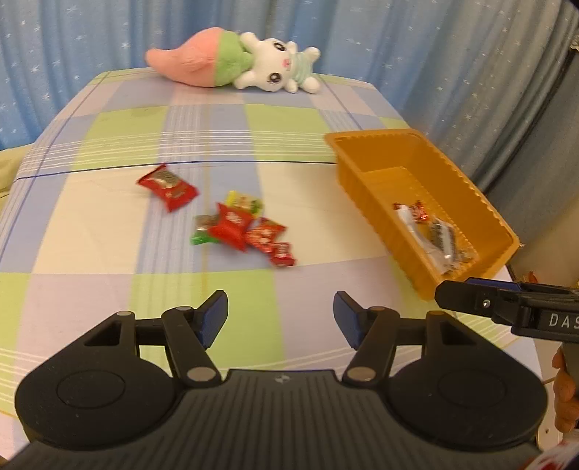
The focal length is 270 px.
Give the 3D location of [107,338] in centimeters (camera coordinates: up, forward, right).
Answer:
(-3.6, 7.3, -6.1)

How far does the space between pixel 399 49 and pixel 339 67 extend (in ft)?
0.82

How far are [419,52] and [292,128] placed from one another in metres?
0.68

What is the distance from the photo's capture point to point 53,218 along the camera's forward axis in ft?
0.85

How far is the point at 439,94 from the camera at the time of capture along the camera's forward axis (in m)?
0.76

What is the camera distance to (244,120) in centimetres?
44.2

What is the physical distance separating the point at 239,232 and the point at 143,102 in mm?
386

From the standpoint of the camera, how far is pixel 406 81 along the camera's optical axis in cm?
81.4

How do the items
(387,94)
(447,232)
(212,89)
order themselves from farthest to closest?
(387,94)
(212,89)
(447,232)

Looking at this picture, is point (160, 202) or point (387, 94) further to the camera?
point (387, 94)

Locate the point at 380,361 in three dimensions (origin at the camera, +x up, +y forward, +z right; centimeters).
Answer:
(-3.5, 6.6, 2.5)

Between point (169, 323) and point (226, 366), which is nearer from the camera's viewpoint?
point (169, 323)

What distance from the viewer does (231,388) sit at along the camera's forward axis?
0.06 metres

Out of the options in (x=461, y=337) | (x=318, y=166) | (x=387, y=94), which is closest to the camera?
(x=461, y=337)

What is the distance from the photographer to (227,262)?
0.923 ft

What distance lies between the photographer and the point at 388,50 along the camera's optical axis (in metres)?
0.72

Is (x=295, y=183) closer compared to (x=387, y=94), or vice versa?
(x=295, y=183)

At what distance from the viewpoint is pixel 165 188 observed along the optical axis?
0.954ft

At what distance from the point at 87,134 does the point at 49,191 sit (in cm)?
14.1

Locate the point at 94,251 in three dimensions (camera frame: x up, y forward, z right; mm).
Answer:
(-19, 252, -220)

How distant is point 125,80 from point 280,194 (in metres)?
0.52

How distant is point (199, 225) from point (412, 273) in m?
0.25

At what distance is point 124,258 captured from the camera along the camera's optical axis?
0.841 feet
